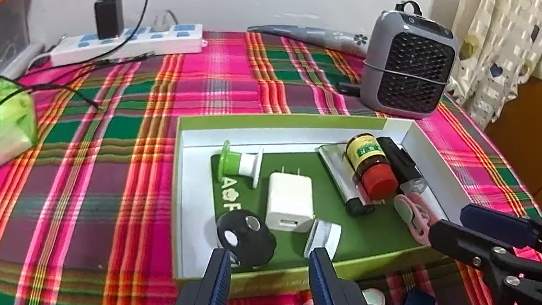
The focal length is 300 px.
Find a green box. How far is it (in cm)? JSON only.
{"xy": [200, 139], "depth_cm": 25.4}
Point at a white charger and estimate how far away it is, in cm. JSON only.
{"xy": [290, 193], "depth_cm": 21.0}
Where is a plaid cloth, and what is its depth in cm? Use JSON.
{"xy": [58, 243], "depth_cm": 17.6}
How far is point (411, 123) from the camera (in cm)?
28.5
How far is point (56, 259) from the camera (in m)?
0.167
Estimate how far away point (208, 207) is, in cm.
21.6
